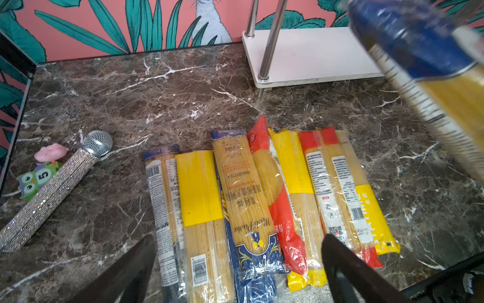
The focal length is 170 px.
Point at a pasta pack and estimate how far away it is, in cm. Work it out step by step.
Pixel: (269, 171)
Endpoints: (267, 201), (287, 194)
Span in pixels = sqrt((287 - 267)^2 + (201 - 194)^2) = 21 px
Real span ≈ 4.1 cm
Distance = focal length * real span / span in pixels = 170 * 4.1 / 21 = 33.2 cm
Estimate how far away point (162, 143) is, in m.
0.41
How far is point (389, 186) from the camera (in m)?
0.42
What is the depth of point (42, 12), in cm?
41.7
